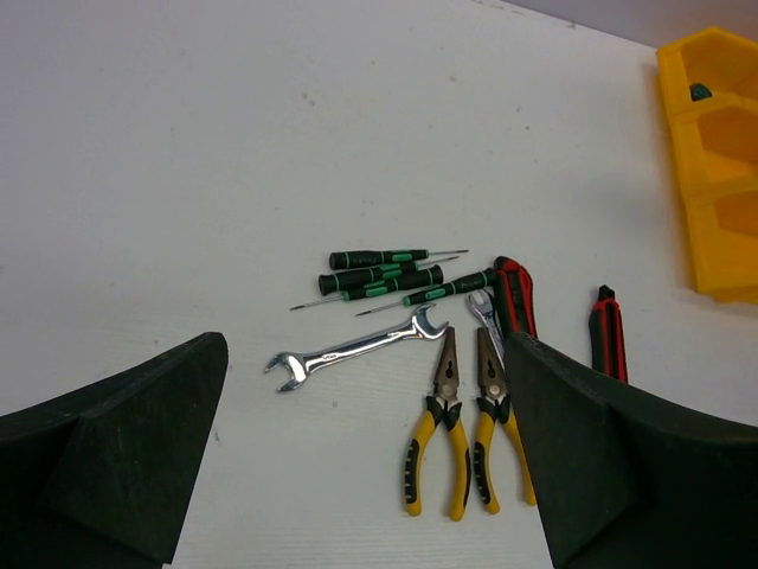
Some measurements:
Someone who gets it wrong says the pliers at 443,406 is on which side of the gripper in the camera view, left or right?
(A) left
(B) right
A
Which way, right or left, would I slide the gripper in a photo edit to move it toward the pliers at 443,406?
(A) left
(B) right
B
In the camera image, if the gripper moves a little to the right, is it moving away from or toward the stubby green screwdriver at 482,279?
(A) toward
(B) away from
A
